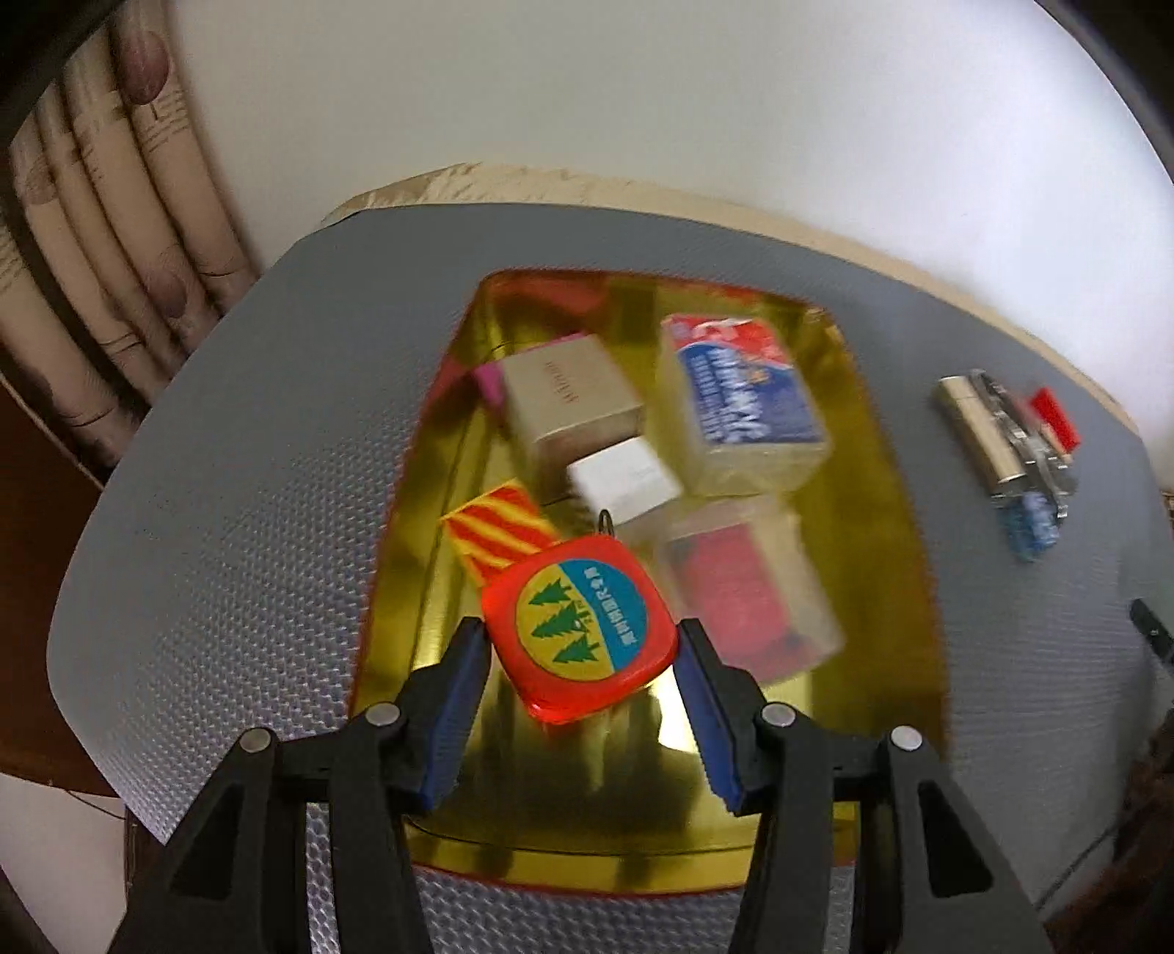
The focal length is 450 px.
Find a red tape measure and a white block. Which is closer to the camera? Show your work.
Red tape measure: pixel (584, 624), depth ~ 10.8 cm
White block: pixel (624, 481), depth ~ 16.4 cm
Depths: 10.8 < 16.4
Closer to the camera: red tape measure
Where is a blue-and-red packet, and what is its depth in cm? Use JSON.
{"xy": [738, 400], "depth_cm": 18.2}
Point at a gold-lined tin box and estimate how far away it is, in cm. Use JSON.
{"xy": [412, 544], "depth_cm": 15.0}
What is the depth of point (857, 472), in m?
0.179
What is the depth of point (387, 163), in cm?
39.2
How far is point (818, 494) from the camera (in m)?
0.200
